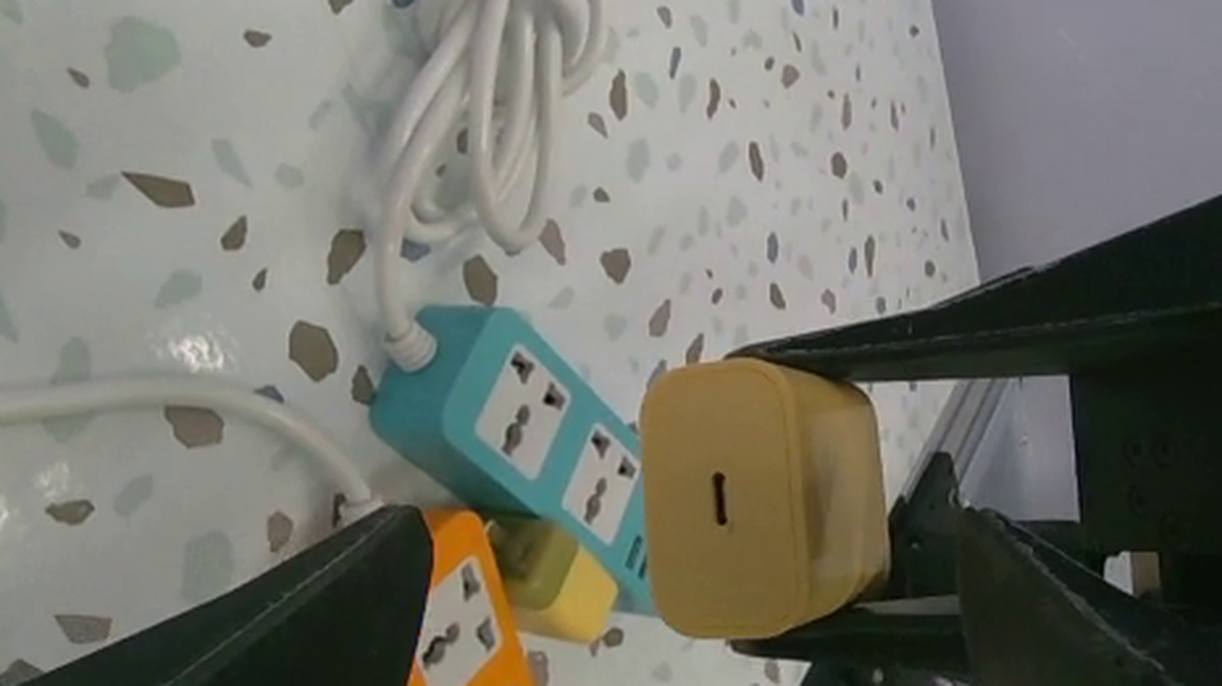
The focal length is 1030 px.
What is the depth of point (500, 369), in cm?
32.0
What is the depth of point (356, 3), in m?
0.31
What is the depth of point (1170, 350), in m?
0.18
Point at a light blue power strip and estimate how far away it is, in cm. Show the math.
Location: (503, 421)
Endpoints: (497, 514), (591, 390)
Apparent size = √((591 - 497)² + (514 - 390)²) = 156 px
Physical size ≈ 5.2 cm
Depth = focal length × physical size / apparent size = 1030 × 5.2 / 156 = 34.3 cm
